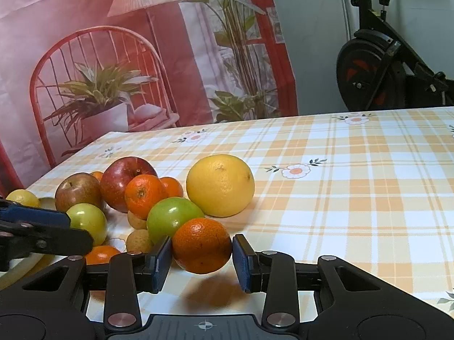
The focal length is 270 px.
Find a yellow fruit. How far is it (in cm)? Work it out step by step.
Location: (219, 181)
Edges: (186, 190), (254, 181)
Apparent size = √((254 − 186)² + (190 − 181)²) = 69 px
Real size ≈ 5.8 cm
Depth = focal length × real size / apparent size = 270 × 5.8 / 69 = 22.7 cm
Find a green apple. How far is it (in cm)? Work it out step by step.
Location: (171, 212)
Edges: (147, 230), (192, 202)
Apparent size = √((192 − 147)² + (230 − 202)²) = 53 px
Real size ≈ 4.2 cm
Depth = focal length × real size / apparent size = 270 × 4.2 / 53 = 21.4 cm
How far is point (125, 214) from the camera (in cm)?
29.7
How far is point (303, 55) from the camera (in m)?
1.26
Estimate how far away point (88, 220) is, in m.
0.24
